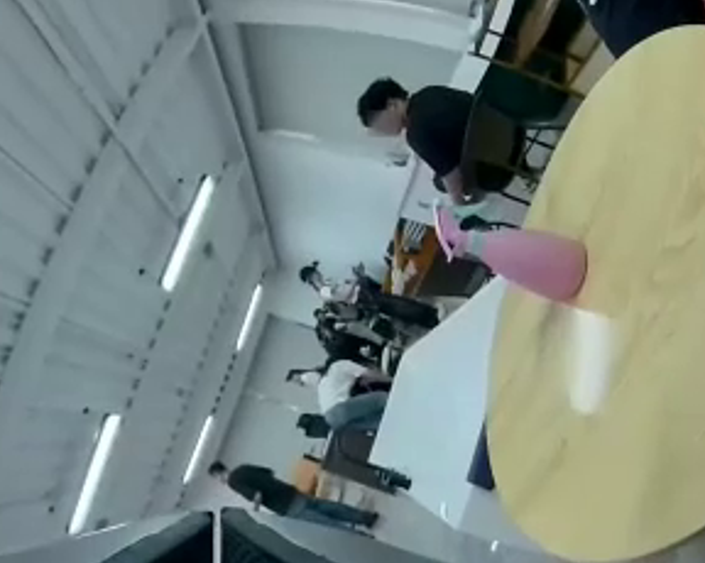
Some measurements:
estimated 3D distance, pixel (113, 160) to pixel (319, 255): 3.62 m
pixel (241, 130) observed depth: 3.94 m
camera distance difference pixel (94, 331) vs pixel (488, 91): 0.34 m
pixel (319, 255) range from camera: 5.47 m
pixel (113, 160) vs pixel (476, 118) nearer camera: pixel (476, 118)
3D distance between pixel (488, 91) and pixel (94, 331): 3.06 m
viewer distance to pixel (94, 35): 1.71 m
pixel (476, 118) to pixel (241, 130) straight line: 2.97 m
